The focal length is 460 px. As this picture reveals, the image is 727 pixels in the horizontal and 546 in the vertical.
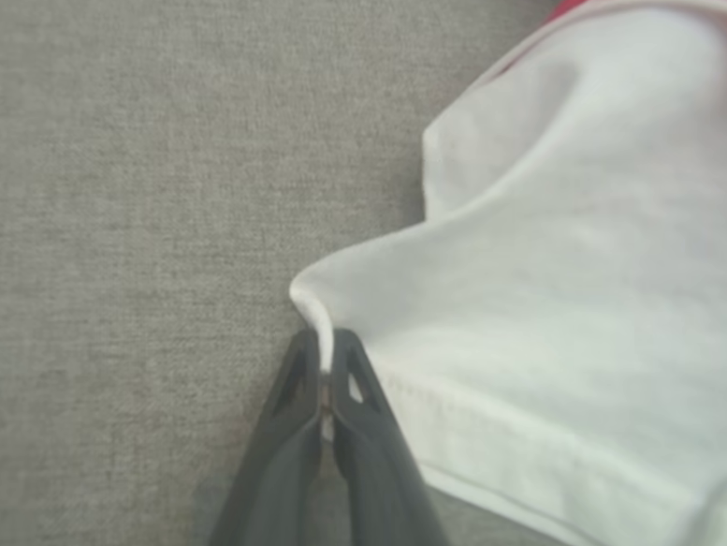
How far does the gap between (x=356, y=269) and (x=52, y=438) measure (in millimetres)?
67

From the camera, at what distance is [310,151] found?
120 millimetres

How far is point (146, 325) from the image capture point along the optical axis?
0.300ft

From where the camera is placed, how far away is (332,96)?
13.0 centimetres

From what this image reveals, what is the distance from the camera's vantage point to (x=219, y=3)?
13.7 cm

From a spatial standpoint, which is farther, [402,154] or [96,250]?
[402,154]

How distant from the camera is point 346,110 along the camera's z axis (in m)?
0.129

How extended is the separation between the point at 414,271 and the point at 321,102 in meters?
0.060

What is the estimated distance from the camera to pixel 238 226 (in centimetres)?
10.6

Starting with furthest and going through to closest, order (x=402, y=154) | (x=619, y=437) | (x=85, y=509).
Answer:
1. (x=402, y=154)
2. (x=619, y=437)
3. (x=85, y=509)

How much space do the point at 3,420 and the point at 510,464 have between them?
10.0cm

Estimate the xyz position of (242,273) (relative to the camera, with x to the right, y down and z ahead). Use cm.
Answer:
(-2.7, 0.0, 10.1)

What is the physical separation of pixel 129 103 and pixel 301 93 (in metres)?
0.044

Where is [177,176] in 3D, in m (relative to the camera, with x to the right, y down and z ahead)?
(-0.044, -0.023, 0.107)

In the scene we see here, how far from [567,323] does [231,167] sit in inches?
3.35

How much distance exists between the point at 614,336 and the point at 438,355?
0.125ft

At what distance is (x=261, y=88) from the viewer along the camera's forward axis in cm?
12.5

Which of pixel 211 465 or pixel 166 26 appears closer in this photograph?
pixel 211 465

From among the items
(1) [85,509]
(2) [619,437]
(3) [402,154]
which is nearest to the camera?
(1) [85,509]

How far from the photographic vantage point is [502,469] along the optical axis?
3.73 inches

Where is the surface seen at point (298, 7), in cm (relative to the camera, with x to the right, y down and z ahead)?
(-2.0, -8.1, 14.4)

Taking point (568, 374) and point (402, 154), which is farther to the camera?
point (402, 154)

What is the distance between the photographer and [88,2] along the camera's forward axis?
0.126 metres
